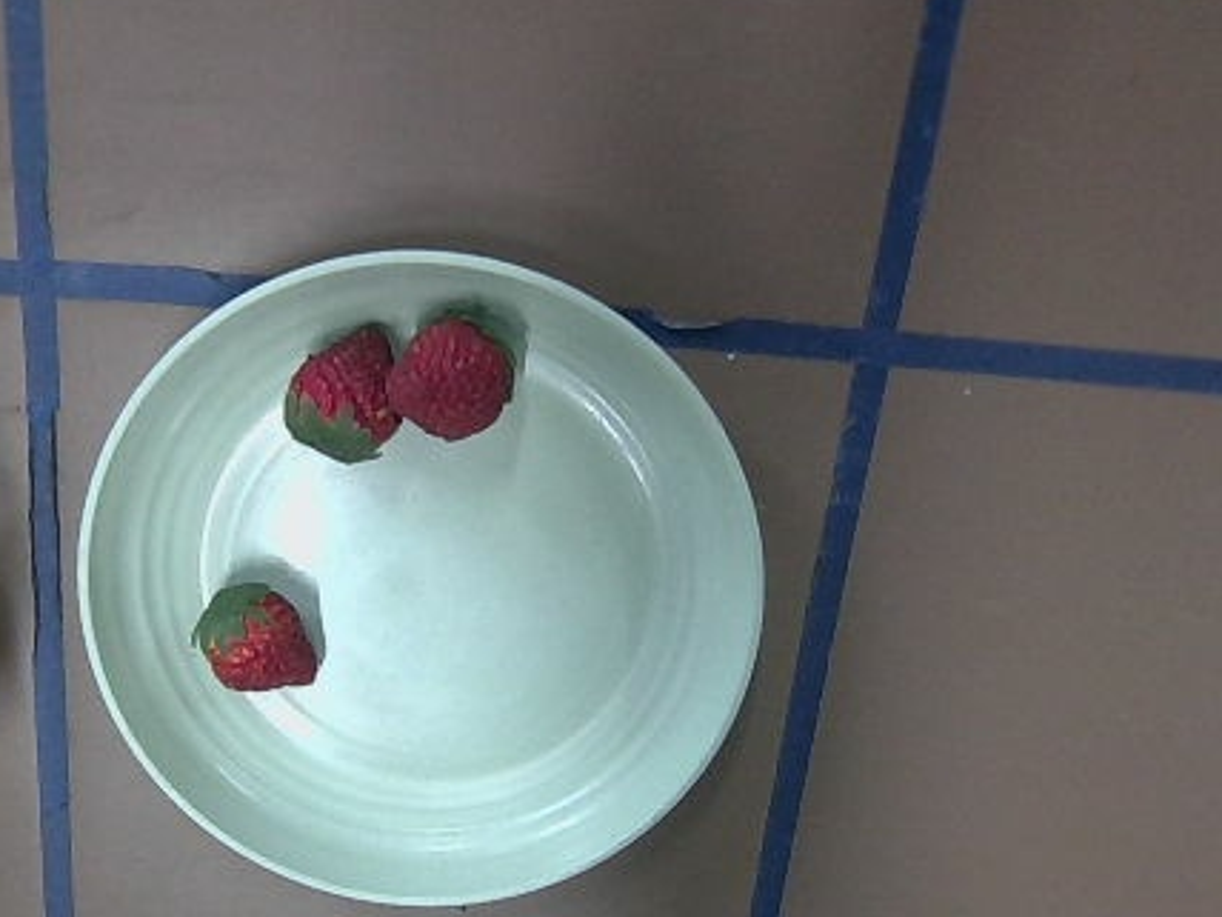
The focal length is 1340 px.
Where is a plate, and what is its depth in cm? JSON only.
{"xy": [526, 595], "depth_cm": 40.1}
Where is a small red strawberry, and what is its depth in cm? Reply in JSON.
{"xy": [249, 632], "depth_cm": 38.2}
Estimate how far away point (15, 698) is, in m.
0.42
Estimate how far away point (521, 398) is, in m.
0.38
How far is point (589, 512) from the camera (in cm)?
39.0
